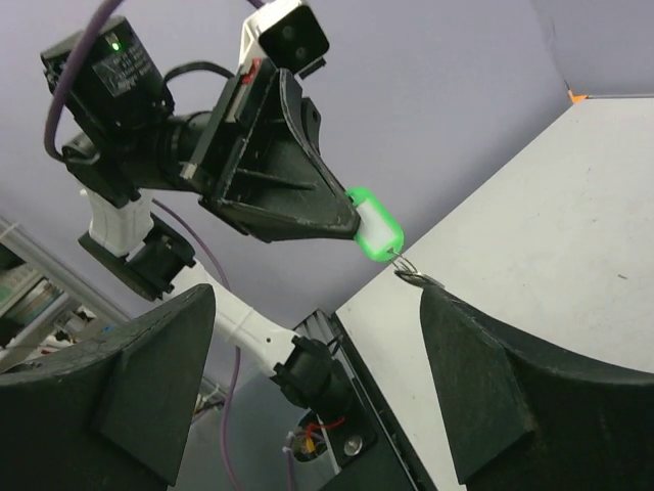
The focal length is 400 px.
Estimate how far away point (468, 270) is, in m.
0.699
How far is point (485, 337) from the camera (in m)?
0.095
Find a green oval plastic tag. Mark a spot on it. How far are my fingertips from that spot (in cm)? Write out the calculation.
Where the fingertips would meet: at (316, 295), depth ≈ 14.9 cm
Green oval plastic tag: at (375, 227), depth ≈ 20.1 cm
Ahead = object depth - fingertip depth = 20.1 - 14.9 = 5.2 cm
Right of the fingertips ≈ 2.8 cm
Down from the fingertips ≈ -2.7 cm
Straight-line distance = √(ahead² + right² + down²) = √(5.2² + 2.8² + (-2.7)²) = 6.5 cm
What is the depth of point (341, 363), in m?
0.736
